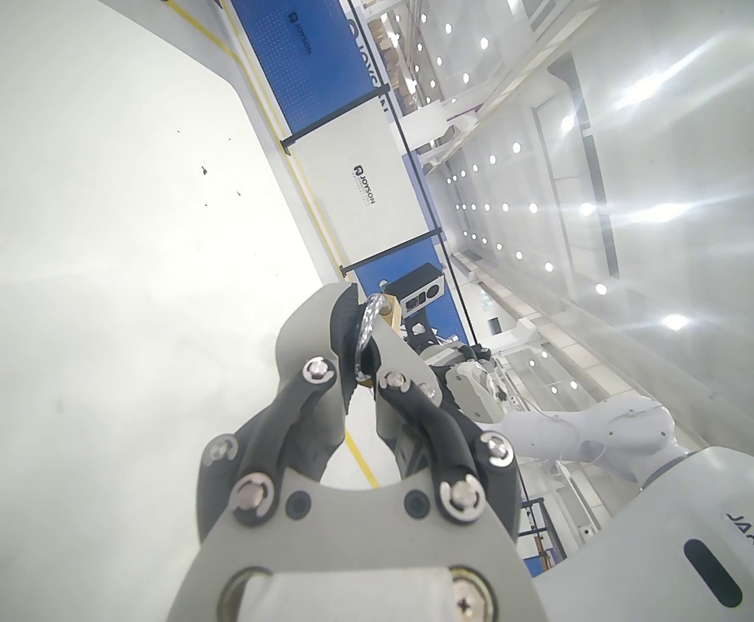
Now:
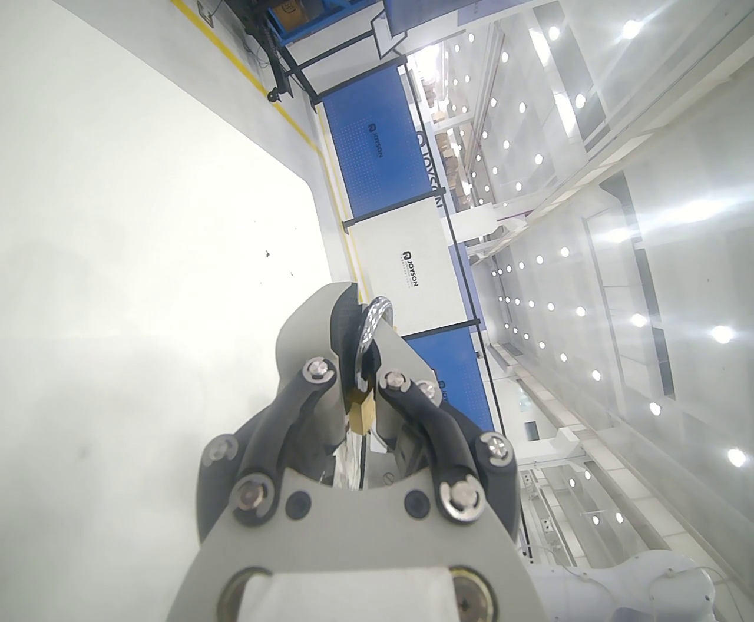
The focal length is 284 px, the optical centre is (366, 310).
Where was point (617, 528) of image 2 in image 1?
[573, 394]
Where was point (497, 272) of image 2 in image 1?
[452, 178]
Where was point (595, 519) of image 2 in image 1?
[553, 389]
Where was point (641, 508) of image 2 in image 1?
[592, 374]
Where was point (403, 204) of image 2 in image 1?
[345, 110]
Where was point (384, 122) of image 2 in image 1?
[307, 10]
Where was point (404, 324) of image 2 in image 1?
[367, 246]
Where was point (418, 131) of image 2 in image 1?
[349, 19]
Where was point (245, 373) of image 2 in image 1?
[218, 304]
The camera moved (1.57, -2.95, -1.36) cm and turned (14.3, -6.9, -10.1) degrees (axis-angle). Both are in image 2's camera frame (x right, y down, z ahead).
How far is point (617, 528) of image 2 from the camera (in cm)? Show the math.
Match in image 1: (573, 394)
Lens distortion: too large to triangulate
Depth: about 406.8 cm
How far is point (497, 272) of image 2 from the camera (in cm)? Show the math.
Match in image 1: (452, 178)
Lens distortion: small
With the camera's turn undone = (452, 178) rotated by (-14.3, 6.9, 10.1) degrees = (498, 271)
Shift in x = 498 - 497 = 1 px, too small to triangulate
Depth: about 616.0 cm
